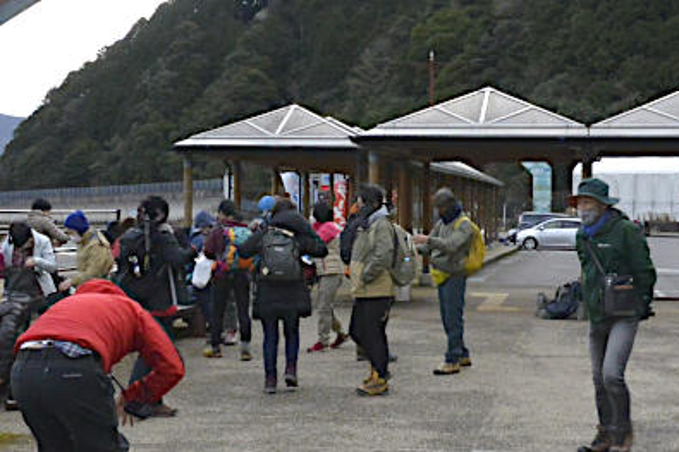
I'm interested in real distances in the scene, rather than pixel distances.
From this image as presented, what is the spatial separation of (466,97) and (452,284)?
9.66 meters

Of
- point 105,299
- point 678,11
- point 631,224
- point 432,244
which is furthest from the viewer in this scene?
point 678,11

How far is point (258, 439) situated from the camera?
6.59m

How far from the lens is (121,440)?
159 inches

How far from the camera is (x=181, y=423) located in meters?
7.09

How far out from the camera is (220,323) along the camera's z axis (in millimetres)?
10266

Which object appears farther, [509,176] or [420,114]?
[509,176]

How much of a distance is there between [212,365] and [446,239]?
2674mm

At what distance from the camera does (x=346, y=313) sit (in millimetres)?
14496

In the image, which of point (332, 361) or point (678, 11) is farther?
point (678, 11)

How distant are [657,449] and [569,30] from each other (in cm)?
7385

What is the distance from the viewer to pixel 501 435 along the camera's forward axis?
6661 millimetres

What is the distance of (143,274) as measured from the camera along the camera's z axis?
25.8 feet

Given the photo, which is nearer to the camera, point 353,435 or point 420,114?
point 353,435

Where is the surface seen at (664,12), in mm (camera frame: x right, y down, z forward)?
(24006, -15740, 73109)

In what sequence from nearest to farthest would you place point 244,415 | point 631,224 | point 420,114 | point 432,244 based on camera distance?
point 631,224 → point 244,415 → point 432,244 → point 420,114

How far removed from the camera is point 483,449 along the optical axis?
20.6 feet

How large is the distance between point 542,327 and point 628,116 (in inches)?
226

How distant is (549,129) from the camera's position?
1650 centimetres

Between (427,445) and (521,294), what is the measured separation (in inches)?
466

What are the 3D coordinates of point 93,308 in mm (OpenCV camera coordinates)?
(-985, 331, 3988)

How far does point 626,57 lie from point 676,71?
478 centimetres

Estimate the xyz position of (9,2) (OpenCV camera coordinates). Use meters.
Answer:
(-2.11, -1.43, 6.40)
